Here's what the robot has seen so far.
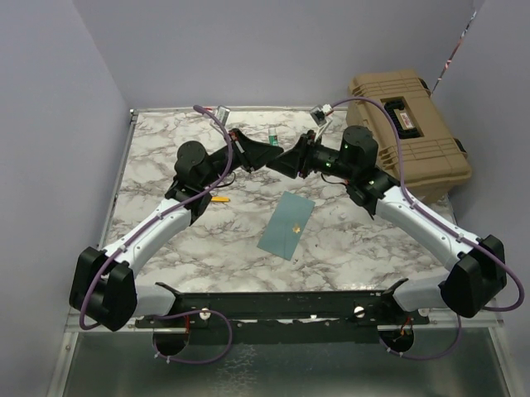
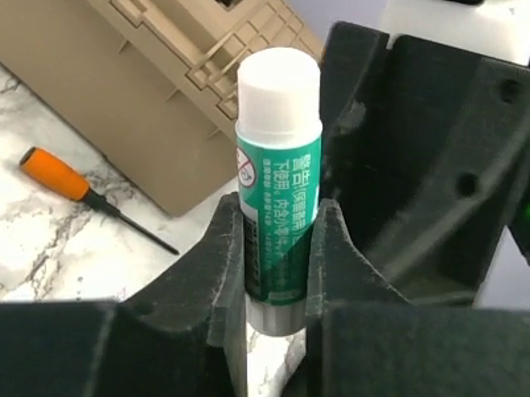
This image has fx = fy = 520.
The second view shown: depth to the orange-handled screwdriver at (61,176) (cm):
49
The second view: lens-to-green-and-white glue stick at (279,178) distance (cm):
12
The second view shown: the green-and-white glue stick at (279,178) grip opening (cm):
2
